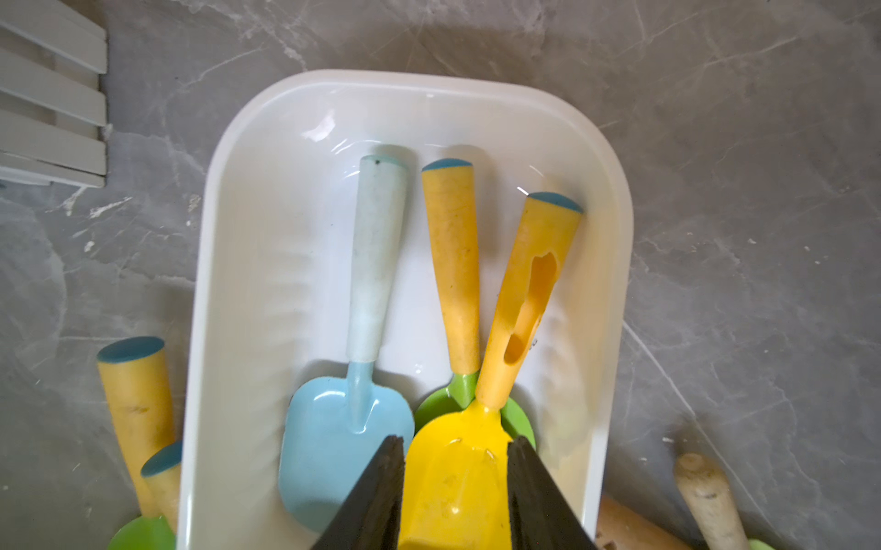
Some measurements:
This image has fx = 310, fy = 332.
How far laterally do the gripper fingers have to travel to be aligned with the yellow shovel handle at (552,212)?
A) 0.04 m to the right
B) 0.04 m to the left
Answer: A
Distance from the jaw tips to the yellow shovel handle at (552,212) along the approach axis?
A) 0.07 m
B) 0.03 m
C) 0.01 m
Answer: A
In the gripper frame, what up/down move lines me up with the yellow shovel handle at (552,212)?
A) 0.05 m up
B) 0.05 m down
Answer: A
